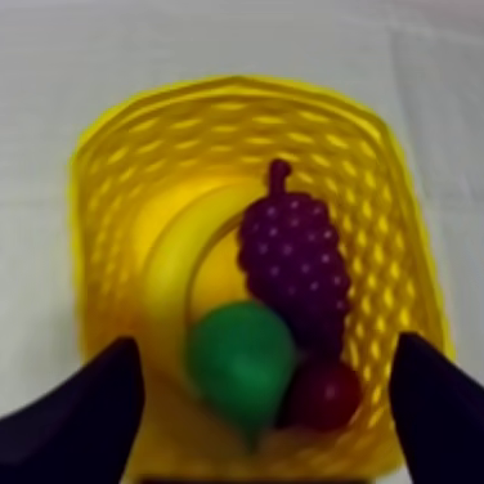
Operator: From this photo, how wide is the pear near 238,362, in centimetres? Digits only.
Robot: 6.0
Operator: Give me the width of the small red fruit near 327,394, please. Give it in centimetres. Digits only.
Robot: 3.9
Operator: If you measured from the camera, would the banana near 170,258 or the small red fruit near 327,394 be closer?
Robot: small red fruit
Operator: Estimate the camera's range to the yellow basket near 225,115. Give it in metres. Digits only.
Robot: 0.278
